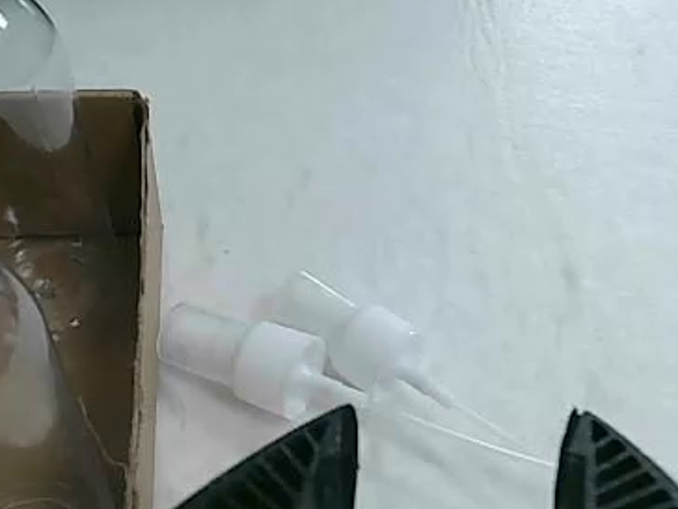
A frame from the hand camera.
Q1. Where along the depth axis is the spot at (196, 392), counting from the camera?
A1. Approx. 9.9 in.

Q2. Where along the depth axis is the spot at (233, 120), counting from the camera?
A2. Approx. 13.3 in.

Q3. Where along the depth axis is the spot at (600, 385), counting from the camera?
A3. Approx. 10.1 in.

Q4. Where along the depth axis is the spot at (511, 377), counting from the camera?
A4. Approx. 10.1 in.

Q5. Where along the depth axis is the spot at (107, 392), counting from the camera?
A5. Approx. 9.9 in.

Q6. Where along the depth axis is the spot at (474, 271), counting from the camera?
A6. Approx. 11.3 in.

